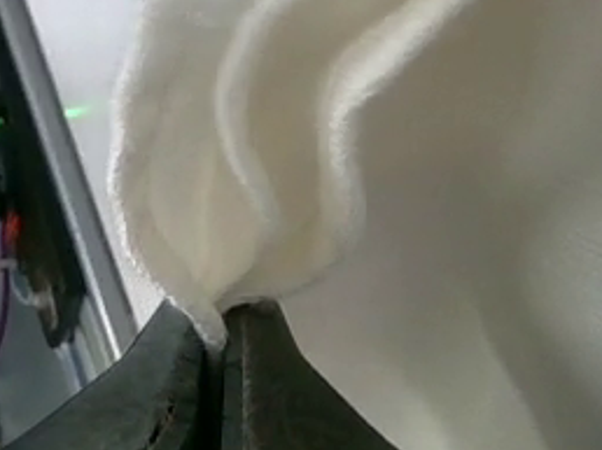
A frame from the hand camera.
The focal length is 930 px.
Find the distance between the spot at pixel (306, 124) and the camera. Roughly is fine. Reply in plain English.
That's 121 mm.
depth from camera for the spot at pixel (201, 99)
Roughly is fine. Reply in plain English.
Somewhere near 114 mm.
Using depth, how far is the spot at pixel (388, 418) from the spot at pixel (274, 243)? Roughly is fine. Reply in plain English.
It's about 74 mm.
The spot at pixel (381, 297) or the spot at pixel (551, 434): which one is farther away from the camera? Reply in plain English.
The spot at pixel (381, 297) is deeper.
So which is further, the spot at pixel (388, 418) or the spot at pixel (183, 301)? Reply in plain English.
The spot at pixel (388, 418), by depth.
